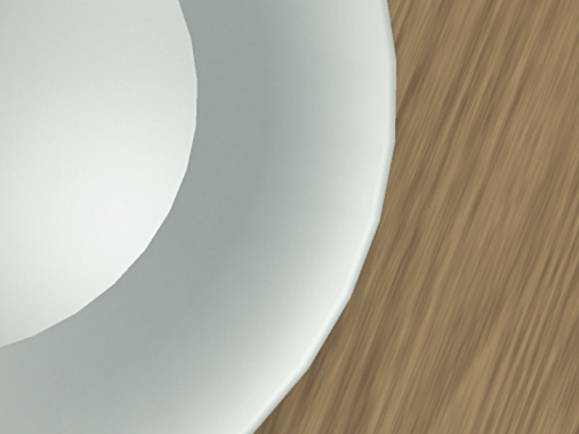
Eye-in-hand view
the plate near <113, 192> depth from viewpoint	25.5 cm
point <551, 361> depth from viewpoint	27.3 cm
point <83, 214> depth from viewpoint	25.4 cm
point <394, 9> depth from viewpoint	27.2 cm
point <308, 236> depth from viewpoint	24.7 cm
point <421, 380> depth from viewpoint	26.7 cm
